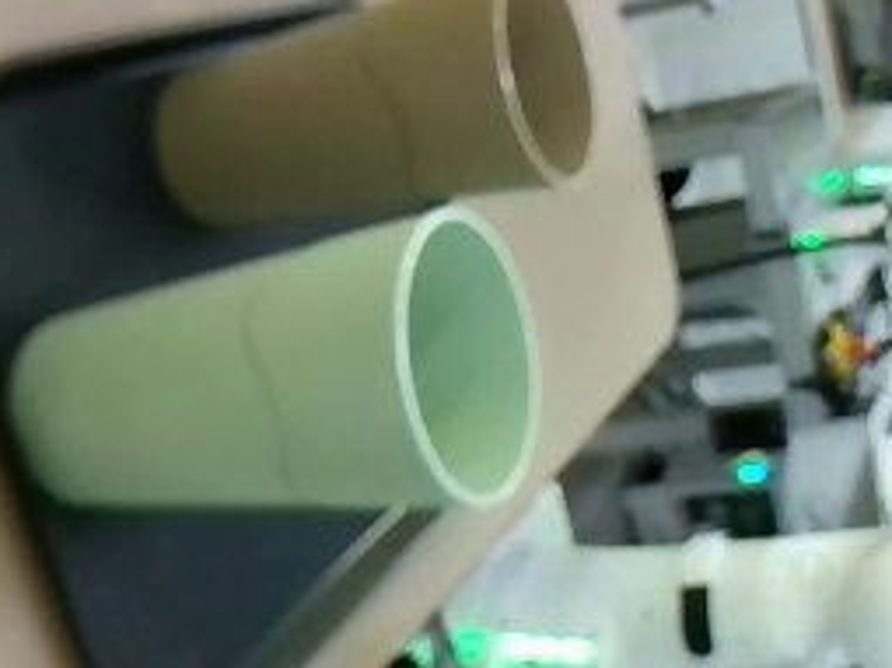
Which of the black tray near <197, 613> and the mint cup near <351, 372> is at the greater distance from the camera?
black tray

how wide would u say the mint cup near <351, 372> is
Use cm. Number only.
7.2

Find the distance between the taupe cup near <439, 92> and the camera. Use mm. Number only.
415

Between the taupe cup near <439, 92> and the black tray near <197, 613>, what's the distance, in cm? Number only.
22.1

